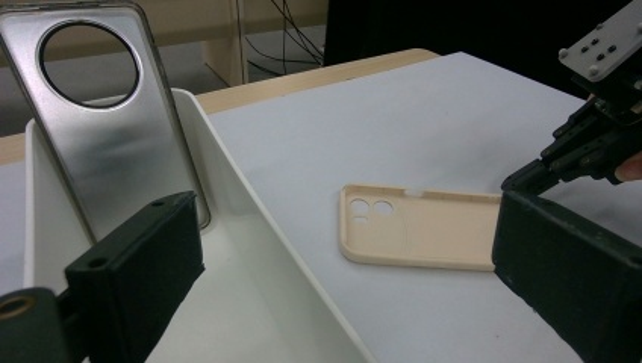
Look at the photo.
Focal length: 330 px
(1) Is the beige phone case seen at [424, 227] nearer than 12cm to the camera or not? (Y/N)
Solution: N
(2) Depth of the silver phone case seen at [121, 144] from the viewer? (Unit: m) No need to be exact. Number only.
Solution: 0.22
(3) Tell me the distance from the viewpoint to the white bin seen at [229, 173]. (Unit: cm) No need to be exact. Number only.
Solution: 19
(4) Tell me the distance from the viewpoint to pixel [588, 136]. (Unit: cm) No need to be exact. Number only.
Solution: 28
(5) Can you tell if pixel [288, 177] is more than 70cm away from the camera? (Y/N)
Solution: N
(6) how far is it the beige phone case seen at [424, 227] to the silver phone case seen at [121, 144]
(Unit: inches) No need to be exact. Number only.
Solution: 9
